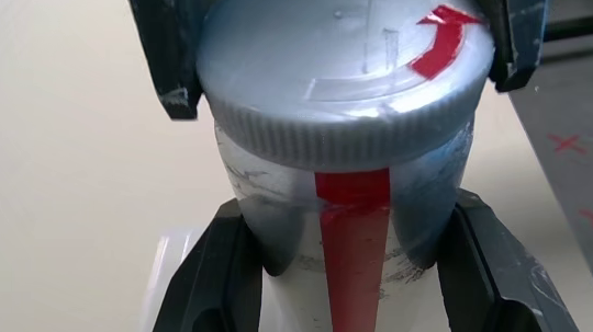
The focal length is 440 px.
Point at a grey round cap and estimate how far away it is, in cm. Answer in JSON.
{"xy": [345, 61], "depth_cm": 6.7}
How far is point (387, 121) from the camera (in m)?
0.062
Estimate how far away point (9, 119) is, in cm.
38.7
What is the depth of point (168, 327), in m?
0.077
